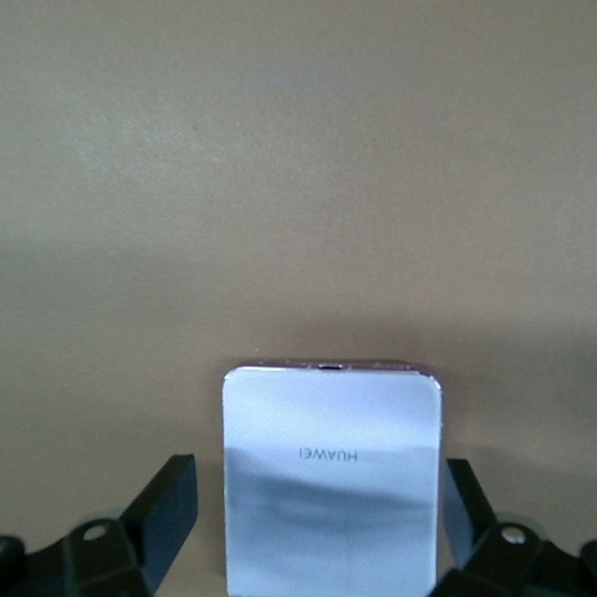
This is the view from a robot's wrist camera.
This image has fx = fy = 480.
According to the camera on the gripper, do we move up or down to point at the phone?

Up.

